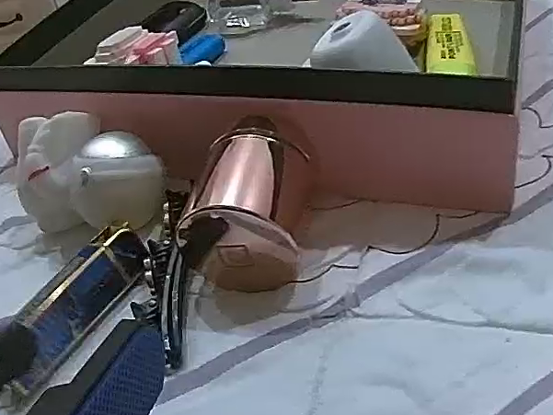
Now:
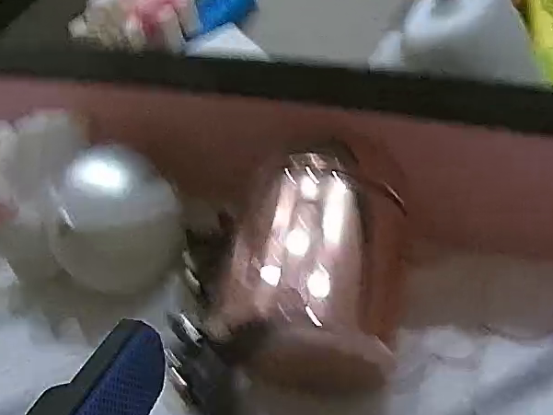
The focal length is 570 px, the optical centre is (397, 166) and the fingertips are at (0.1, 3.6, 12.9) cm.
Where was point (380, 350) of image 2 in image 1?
[287, 242]
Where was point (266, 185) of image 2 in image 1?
[217, 149]
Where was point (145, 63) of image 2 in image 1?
[140, 73]
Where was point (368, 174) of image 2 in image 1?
[285, 137]
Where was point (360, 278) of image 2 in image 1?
[273, 193]
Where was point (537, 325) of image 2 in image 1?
[405, 243]
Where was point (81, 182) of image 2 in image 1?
[96, 152]
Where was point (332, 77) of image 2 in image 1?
[262, 75]
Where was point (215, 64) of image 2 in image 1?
[187, 71]
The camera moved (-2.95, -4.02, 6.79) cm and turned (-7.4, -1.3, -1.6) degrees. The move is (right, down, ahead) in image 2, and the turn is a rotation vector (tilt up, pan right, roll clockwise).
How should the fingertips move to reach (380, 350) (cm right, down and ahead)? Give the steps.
In image 1: (287, 242)
Lens distortion: small
Without the rotation = (287, 242) rotated by (7.4, 1.3, 1.6) degrees = (300, 165)
Shift in y = 165 - 350 = -185 px
Pixels from centre = 165 - 166 = -1 px
Depth = (focal length · move down - pixels from centre · move ahead) / shift = (570 · (-4.02) - (-1) · 6.79) / (-185) = (-2291.4 - (-6.79)) / (-185) = -2284.61 / (-185) = 12.3 cm
Right of the camera = (x - centre x) · depth / focal length = (380 - 397) · 12.3 / 570 = -0.4 cm
Down from the camera = (y - centre y) · depth / focal length = (350 - 166) · 12.3 / 570 = 4.0 cm
From the fingertips = (right, down, depth) - fingertips = (-0.4, 4.0, 12.3) - (0.1, 3.6, 12.9) = (-0.5, 0.4, -0.6) cm
Between the fingers? yes
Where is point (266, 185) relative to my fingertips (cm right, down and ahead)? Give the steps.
In image 1: (217, 149)
Lens distortion: small
Without the rotation = (217, 149) rotated by (7.4, 1.3, 1.6) degrees = (231, 70)
Shift in y = 70 - 185 = -115 px
Pixels from centre = 70 - 166 = -96 px
Depth = (focal length · move down - pixels from centre · move ahead) / shift = (570 · (-4.02) - (-96) · 6.79) / (-115) = (-2291.4 - (-651.84)) / (-115) = -1639.56 / (-115) = 14.3 cm
Right of the camera = (x - centre x) · depth / focal length = (266 - 397) · 14.3 / 570 = -3.3 cm
Down from the camera = (y - centre y) · depth / focal length = (185 - 166) · 14.3 / 570 = 0.5 cm
From the fingertips = (right, down, depth) - fingertips = (-3.3, 0.5, 14.3) - (0.1, 3.6, 12.9) = (-3.4, -3.1, 1.4) cm
Between the fingers? no
